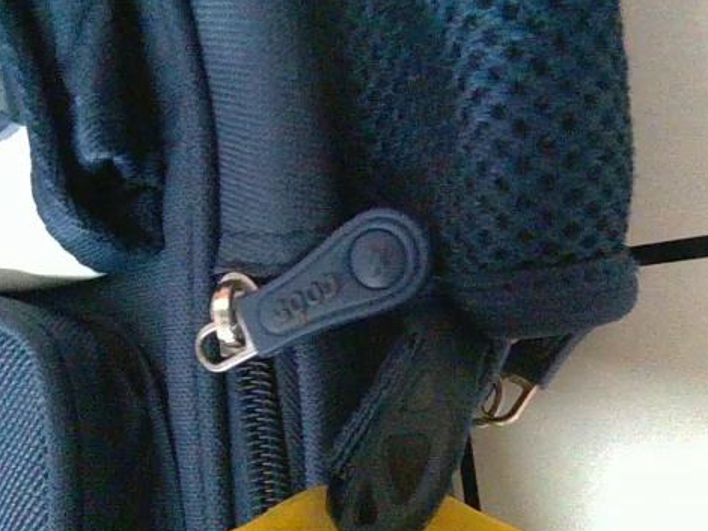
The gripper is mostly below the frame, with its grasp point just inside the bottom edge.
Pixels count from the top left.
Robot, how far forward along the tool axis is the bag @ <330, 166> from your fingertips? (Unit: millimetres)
26mm ahead.

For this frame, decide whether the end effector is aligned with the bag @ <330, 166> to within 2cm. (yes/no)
no

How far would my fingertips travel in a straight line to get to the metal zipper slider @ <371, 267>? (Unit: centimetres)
Approximately 4.1cm.

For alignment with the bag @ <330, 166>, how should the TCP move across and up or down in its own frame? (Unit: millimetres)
Shift 6mm to the left and 50mm up.

